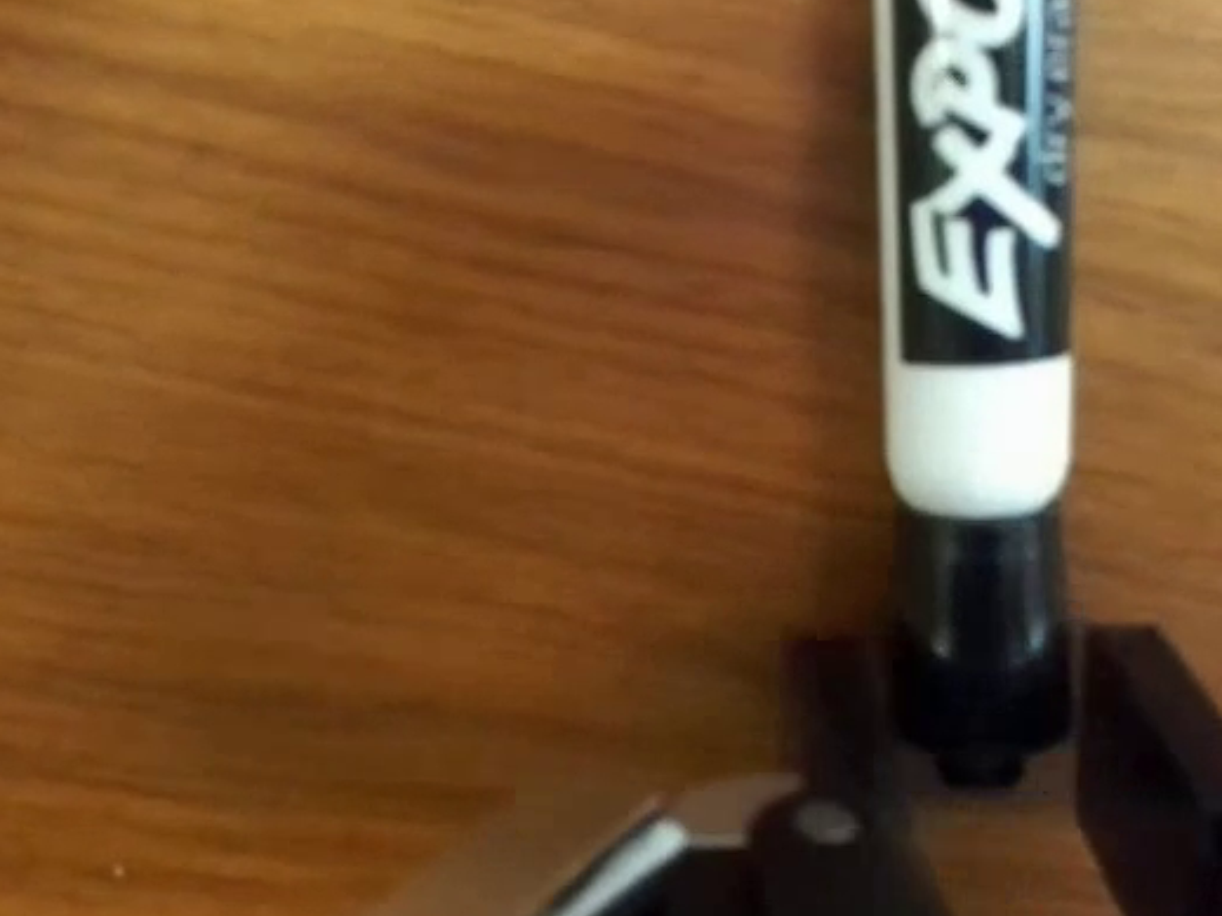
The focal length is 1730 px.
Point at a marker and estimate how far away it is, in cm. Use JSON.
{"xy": [992, 90], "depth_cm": 14.7}
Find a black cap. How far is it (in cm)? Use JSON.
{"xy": [980, 585], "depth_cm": 16.1}
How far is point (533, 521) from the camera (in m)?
0.177
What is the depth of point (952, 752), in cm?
14.3
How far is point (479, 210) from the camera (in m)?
0.168
